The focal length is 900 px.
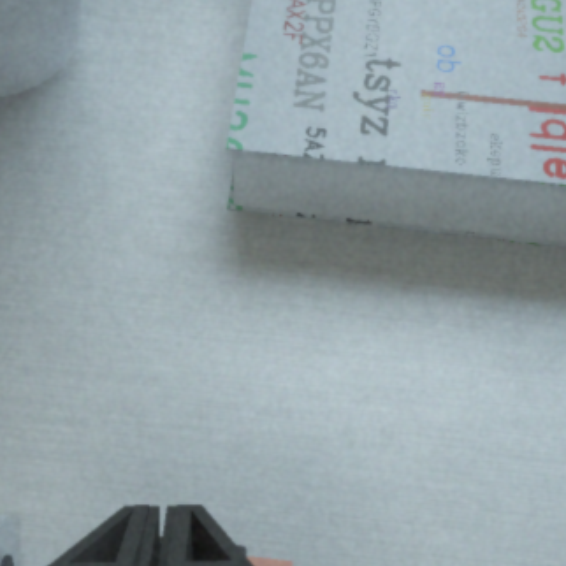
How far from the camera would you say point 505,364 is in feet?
0.825

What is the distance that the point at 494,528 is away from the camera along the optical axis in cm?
23.0

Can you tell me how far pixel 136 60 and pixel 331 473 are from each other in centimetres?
15.4

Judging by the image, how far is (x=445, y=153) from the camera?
0.248 metres

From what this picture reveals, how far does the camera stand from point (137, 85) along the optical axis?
0.295 meters

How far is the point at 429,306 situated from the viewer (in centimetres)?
25.9

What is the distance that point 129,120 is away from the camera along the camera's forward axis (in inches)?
11.32

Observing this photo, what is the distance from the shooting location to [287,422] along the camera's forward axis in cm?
24.0

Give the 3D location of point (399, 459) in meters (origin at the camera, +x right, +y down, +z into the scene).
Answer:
(0.030, 0.046, 0.237)

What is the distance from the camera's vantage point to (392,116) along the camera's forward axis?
25.3 centimetres

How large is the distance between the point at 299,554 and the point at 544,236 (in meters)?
0.118

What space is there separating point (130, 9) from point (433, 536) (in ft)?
0.662

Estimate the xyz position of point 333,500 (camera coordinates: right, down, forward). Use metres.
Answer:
(0.013, 0.055, 0.231)
